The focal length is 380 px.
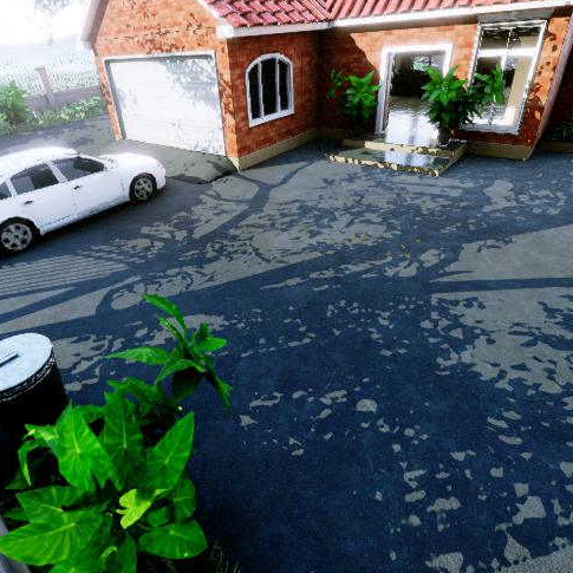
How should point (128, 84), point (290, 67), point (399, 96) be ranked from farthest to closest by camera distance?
point (399, 96) > point (128, 84) > point (290, 67)

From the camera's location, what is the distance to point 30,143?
1402cm

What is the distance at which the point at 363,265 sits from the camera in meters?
5.84

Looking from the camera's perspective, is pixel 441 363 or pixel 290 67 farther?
pixel 290 67

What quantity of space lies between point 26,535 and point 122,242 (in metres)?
5.99

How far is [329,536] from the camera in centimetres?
291

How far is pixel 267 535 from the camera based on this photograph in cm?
290

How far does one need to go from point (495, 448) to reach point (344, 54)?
10681 millimetres

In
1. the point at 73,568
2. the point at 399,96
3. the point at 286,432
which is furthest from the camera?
the point at 399,96

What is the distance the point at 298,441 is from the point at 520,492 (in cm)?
169

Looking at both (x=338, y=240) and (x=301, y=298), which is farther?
(x=338, y=240)

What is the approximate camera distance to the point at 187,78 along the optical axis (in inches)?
371

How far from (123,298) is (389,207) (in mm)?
5207

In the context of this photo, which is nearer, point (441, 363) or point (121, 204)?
point (441, 363)

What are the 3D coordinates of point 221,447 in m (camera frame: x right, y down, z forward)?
(-0.59, 1.41, 3.45)

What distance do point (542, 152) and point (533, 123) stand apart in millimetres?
1247

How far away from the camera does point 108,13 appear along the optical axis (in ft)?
32.2

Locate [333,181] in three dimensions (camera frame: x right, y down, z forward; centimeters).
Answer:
(108, -251, 889)

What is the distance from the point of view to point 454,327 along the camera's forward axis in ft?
15.4

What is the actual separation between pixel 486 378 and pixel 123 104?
12608mm

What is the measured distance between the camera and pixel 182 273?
5.77 metres

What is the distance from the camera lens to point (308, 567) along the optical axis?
9.05ft

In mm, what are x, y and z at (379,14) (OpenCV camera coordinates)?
(2379, -7010, 9402)
